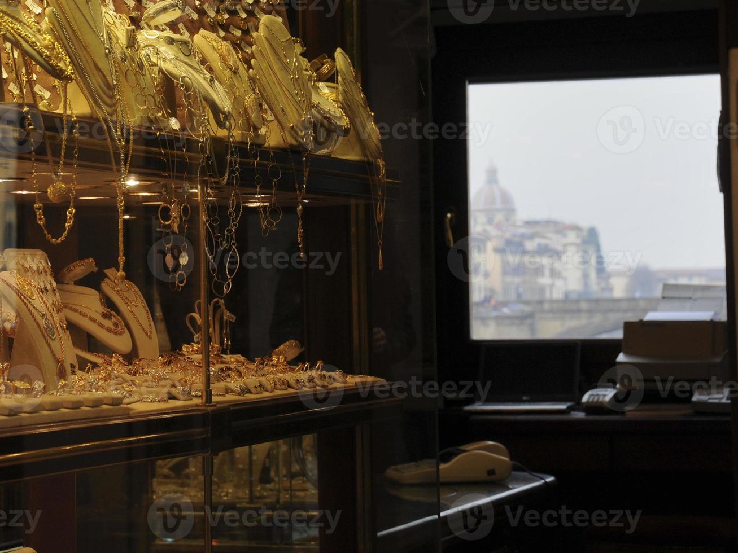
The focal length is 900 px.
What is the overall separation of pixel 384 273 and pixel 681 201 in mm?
2567

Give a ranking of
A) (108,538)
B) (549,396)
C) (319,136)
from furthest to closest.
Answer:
(549,396)
(319,136)
(108,538)

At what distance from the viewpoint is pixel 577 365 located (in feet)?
12.1

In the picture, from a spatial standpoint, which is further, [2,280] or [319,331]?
[319,331]

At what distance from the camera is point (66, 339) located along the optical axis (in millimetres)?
1107

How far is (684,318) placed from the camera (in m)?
3.48

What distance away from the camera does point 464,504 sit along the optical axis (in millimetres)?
2062

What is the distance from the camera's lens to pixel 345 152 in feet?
4.93

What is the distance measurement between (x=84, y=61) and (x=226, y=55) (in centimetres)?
32

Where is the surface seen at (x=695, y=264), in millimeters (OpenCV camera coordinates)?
(1383, -51, 3812)

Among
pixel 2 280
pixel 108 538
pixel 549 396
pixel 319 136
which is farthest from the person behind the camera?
pixel 549 396

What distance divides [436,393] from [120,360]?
0.67 metres

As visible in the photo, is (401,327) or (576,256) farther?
(576,256)

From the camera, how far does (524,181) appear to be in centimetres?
393

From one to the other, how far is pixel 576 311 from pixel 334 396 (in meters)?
2.66

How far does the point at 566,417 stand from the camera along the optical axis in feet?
10.9

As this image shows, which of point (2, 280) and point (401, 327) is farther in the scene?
point (401, 327)

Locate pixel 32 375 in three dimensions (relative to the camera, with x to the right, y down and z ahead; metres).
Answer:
(-0.39, 0.11, 1.04)

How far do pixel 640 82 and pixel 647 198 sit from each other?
0.50 meters

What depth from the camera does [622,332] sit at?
3.82 metres

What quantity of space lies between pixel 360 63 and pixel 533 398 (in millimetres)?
2287

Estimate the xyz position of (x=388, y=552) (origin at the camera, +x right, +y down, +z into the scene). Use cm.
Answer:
(4, 49, 160)

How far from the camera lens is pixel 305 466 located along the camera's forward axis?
1576mm
